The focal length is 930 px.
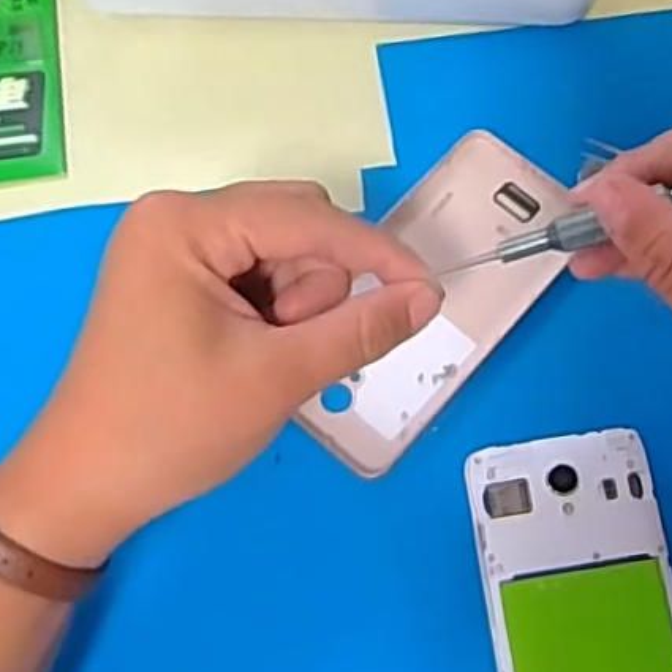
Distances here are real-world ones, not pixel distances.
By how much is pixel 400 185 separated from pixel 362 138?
0.031 meters

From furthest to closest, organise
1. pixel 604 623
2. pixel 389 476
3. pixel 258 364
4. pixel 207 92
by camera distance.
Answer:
pixel 207 92 → pixel 389 476 → pixel 604 623 → pixel 258 364

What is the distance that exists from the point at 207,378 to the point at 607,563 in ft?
0.535

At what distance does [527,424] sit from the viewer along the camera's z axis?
0.354m

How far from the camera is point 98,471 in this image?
0.881ft

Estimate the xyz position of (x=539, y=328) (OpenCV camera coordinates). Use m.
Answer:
(0.082, -0.003, 0.366)

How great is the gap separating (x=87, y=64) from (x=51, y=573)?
25.4 cm

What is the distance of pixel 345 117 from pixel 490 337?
124 mm

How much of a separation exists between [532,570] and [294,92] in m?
0.236

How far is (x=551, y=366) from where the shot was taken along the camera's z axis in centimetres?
36.0

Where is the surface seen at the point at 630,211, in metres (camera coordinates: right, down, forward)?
(0.083, -0.035, 0.256)

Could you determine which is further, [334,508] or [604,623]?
[334,508]

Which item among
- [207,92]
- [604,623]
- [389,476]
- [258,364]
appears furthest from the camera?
[207,92]

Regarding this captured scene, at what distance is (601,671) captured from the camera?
314 mm

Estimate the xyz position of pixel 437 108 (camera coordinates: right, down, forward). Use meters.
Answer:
(0.045, -0.100, 0.415)

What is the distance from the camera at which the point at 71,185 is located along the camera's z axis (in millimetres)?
417

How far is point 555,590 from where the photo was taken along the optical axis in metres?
0.326

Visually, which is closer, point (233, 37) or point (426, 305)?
point (426, 305)

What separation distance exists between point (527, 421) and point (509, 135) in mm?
130

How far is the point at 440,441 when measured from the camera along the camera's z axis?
35.8 centimetres

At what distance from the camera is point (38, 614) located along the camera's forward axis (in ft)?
0.919

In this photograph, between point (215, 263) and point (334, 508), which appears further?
point (334, 508)

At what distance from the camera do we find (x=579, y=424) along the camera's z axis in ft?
1.152
